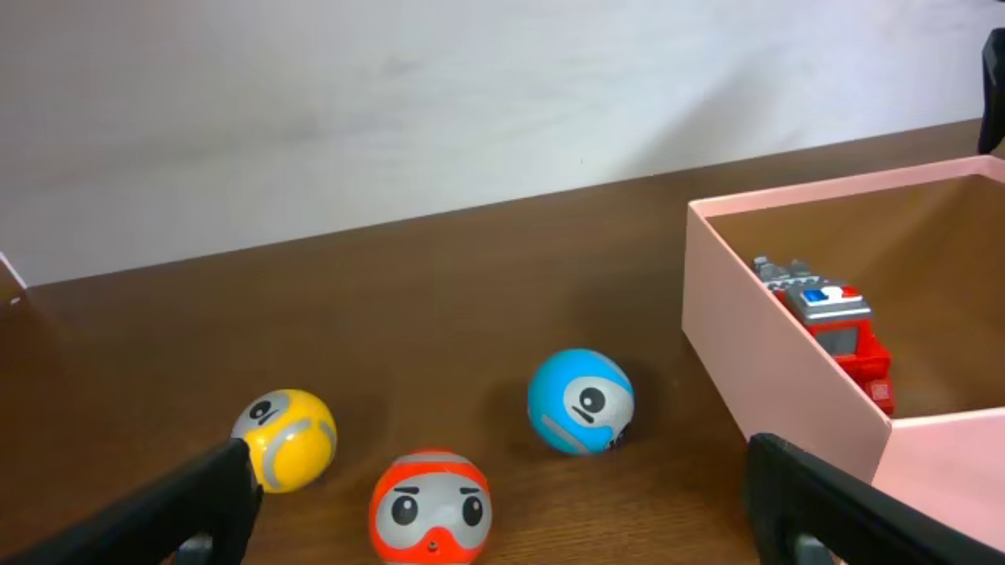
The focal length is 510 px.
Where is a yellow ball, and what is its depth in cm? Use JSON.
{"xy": [285, 426], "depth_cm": 27.6}
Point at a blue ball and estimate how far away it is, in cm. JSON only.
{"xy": [581, 397], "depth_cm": 26.3}
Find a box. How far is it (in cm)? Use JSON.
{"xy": [895, 229], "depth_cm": 33.2}
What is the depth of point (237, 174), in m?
0.571
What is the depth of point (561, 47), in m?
0.535
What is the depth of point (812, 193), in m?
0.320
